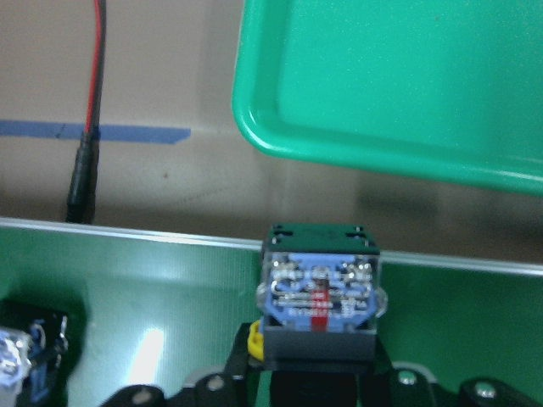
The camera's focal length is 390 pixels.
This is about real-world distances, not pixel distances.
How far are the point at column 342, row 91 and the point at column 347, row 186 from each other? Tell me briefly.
Roughly 5.5 cm.
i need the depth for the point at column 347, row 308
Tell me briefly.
Roughly 11.8 cm.
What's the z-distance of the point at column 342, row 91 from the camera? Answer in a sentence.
The depth is 22.6 cm.
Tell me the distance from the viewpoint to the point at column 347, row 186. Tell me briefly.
About 23.1 cm.
